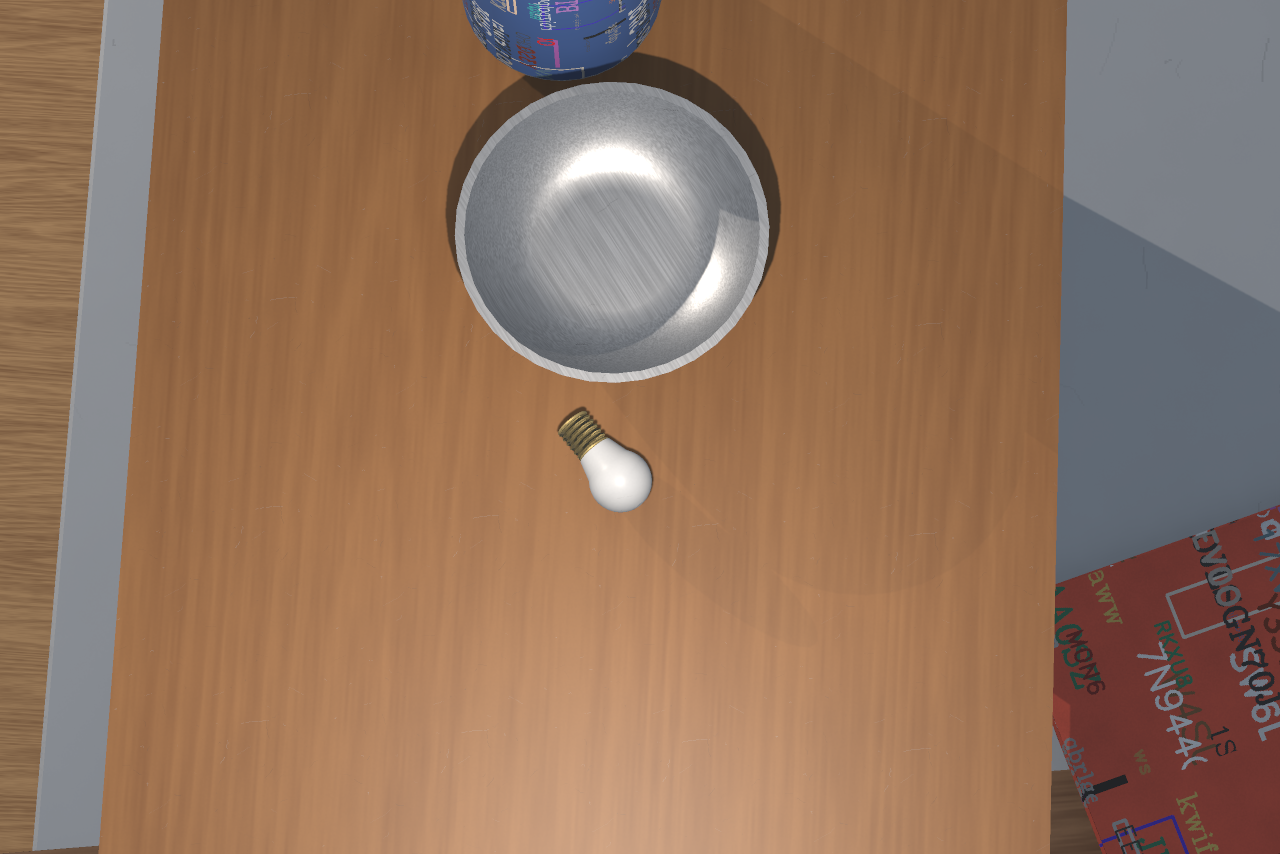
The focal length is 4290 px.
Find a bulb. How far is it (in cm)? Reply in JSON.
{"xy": [607, 465], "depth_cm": 135.3}
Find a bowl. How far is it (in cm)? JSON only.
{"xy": [612, 232], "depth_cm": 138.8}
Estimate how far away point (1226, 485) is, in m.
1.781
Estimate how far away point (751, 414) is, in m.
1.376
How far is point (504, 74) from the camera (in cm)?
140.6
